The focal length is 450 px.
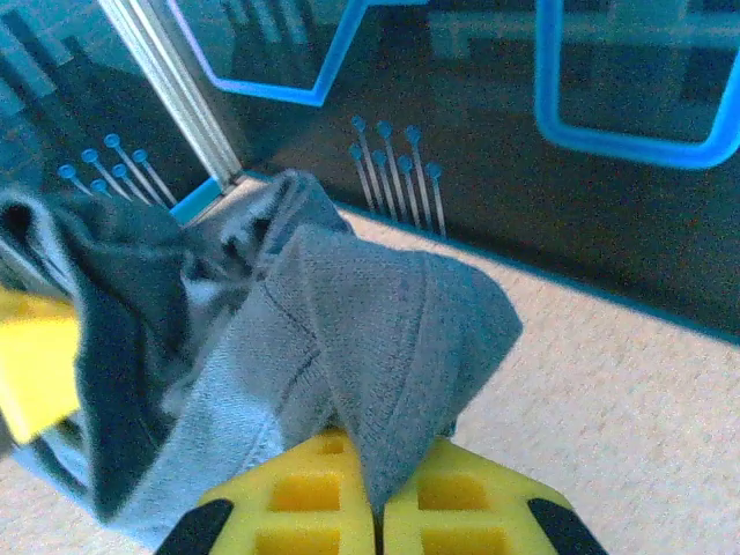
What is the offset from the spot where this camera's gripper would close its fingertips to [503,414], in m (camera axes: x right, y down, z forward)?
(0.107, 0.074, 0.278)

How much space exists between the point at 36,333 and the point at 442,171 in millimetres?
398

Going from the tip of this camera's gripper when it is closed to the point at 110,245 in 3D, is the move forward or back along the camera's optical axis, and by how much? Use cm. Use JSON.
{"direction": "forward", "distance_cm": 3.5}

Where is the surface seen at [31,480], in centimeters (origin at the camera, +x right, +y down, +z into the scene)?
(-34.2, 20.0, 45.1)

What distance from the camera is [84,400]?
4.88 inches

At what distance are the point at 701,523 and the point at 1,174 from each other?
777mm

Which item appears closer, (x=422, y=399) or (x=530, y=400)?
(x=422, y=399)

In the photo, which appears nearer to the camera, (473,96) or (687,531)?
(687,531)

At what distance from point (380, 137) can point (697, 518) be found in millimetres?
416

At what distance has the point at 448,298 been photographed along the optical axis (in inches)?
3.02

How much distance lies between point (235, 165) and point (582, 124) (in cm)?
57.7

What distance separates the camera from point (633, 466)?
0.322m

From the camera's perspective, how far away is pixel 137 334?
13.3 centimetres

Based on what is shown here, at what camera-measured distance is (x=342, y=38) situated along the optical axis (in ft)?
1.370

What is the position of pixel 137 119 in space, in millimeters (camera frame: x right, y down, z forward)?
(-339, -234, 647)

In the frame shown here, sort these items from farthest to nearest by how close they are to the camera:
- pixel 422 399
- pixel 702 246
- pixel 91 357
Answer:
pixel 702 246
pixel 91 357
pixel 422 399

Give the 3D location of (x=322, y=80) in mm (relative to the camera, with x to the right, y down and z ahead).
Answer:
(-53, -213, 477)

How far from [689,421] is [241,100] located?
60.6cm

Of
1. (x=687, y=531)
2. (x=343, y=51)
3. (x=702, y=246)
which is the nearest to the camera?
(x=687, y=531)

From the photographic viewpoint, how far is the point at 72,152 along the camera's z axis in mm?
601

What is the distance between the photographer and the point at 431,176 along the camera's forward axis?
475 millimetres

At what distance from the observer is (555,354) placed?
0.392 m

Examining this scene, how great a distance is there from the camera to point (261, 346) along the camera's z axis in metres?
0.090

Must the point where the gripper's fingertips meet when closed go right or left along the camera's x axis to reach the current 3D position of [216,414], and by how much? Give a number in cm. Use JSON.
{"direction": "left", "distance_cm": 3.4}

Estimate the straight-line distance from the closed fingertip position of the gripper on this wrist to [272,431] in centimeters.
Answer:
2.2

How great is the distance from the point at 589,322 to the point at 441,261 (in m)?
0.371

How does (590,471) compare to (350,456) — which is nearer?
(350,456)
